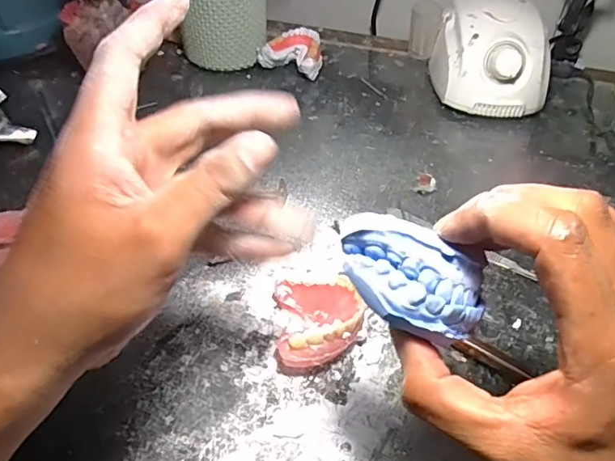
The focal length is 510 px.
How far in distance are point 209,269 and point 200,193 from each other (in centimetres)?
15.8

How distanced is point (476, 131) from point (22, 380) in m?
0.425

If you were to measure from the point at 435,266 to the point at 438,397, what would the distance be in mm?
48

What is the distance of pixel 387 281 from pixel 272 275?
0.164 m

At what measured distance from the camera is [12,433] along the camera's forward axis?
0.202 m

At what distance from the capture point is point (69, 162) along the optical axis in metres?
0.198

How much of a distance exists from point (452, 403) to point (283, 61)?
1.458 feet

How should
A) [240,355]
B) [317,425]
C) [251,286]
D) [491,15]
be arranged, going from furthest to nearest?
[491,15] → [251,286] → [240,355] → [317,425]

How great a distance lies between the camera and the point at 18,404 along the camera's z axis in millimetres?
193

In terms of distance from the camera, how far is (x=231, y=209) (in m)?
0.241

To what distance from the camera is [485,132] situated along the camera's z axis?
48.6 cm

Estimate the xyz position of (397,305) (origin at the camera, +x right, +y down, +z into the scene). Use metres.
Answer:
(0.035, 0.029, 0.195)

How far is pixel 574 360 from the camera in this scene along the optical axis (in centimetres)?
16.2

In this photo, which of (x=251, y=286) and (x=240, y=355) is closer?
(x=240, y=355)

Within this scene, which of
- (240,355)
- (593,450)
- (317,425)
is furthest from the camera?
(240,355)

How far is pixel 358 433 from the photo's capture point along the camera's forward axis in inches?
10.85

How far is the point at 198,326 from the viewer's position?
324 millimetres

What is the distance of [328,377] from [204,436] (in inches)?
2.94

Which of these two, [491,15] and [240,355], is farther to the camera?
[491,15]

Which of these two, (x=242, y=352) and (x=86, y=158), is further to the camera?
(x=242, y=352)

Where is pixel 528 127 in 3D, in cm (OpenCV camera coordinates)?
(21.6, -10.1, 49.0)

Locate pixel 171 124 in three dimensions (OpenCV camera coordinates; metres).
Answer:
(-0.061, -0.048, 0.235)

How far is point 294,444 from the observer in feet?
0.891
